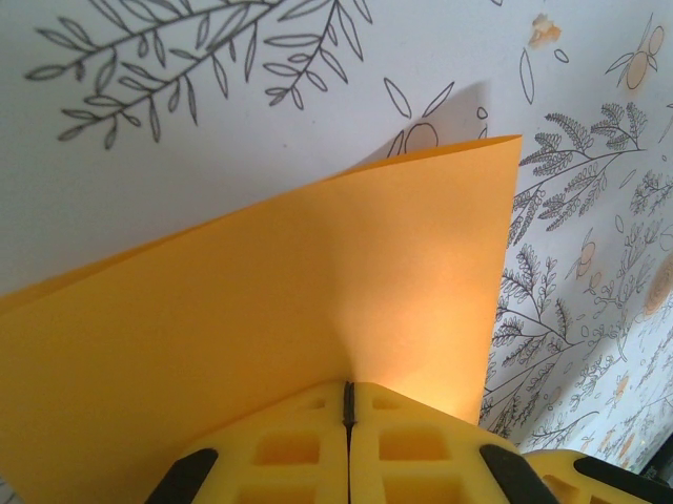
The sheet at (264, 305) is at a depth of 7.1 cm.
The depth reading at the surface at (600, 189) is 13.5 cm.
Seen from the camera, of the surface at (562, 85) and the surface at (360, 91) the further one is the surface at (562, 85).
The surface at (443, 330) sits 10.1 cm from the camera.
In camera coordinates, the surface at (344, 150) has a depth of 7.2 cm.
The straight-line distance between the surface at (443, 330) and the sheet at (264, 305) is 5.0 cm.
